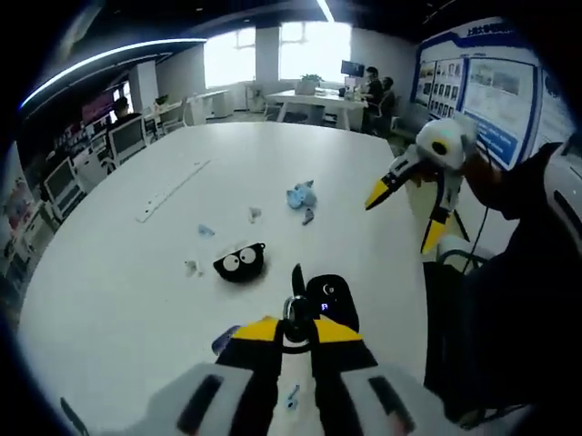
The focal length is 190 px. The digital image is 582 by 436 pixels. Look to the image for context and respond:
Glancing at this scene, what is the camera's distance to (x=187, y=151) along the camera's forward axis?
23.55 inches

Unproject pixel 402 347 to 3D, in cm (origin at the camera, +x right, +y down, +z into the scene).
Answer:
(13.8, 15.2, 18.6)

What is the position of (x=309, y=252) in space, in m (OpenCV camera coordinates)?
(0.021, 0.034, 0.295)

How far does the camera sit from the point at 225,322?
0.699 ft

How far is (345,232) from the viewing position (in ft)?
1.068

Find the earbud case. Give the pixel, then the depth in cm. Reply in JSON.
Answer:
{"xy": [329, 295], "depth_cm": 22.5}

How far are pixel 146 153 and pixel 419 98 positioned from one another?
413.4 cm

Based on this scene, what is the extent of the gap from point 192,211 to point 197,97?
403.1 centimetres

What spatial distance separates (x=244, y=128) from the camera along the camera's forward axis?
0.752 m

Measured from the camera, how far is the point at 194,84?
367.6cm

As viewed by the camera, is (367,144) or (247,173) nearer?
(247,173)

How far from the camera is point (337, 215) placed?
35.5 cm

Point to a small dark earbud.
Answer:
(296, 295)

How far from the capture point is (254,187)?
41.3 cm

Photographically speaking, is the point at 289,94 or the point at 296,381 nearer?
the point at 296,381

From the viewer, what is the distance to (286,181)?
433mm

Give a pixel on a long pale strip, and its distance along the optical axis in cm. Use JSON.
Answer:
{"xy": [174, 189], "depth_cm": 41.8}

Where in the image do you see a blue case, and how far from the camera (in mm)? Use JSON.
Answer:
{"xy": [299, 195], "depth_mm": 360}

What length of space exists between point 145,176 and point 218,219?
16.40 inches

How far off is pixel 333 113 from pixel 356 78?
1014 mm

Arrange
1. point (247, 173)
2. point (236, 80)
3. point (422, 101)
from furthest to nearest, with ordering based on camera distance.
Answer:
1. point (236, 80)
2. point (422, 101)
3. point (247, 173)
